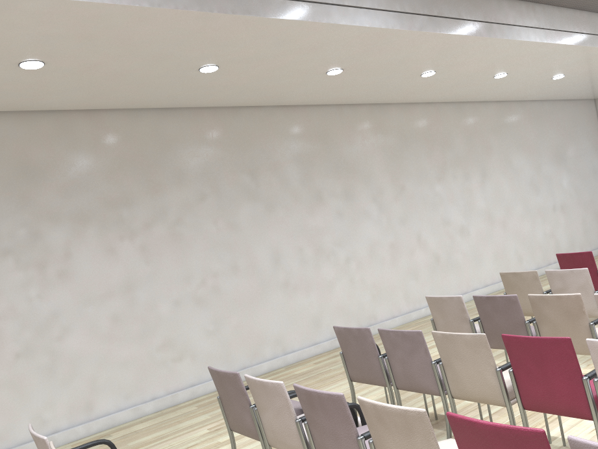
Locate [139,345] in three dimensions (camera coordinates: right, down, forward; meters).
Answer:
(-1.82, 1.38, 6.55)

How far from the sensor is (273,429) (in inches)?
145

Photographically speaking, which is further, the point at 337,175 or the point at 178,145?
the point at 337,175

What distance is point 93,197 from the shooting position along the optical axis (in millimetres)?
6425

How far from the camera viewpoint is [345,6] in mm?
5251

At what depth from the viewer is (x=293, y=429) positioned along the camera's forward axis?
350 cm

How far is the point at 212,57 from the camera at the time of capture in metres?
5.42

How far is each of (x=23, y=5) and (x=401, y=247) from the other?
22.2 feet

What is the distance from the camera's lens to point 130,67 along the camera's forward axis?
17.3 feet

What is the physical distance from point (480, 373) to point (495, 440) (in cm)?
164

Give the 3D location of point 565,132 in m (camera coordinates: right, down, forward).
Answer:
(5.82, -2.00, 12.67)

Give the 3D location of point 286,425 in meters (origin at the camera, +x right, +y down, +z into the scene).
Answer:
(-0.08, 1.23, 3.54)

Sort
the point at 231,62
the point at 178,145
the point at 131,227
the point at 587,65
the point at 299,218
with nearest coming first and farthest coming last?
the point at 231,62 < the point at 131,227 < the point at 178,145 < the point at 299,218 < the point at 587,65

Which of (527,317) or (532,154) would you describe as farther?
(532,154)

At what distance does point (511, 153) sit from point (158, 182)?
7.43 meters

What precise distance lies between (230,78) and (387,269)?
4186mm

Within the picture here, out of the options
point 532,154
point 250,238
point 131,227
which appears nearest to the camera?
point 131,227

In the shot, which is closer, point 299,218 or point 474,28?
point 474,28

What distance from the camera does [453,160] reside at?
10.3 m

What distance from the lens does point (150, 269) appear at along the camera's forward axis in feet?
22.1

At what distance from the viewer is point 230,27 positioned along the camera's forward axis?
15.6 feet

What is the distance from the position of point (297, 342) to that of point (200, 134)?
306cm

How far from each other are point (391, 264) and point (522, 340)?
18.3 feet
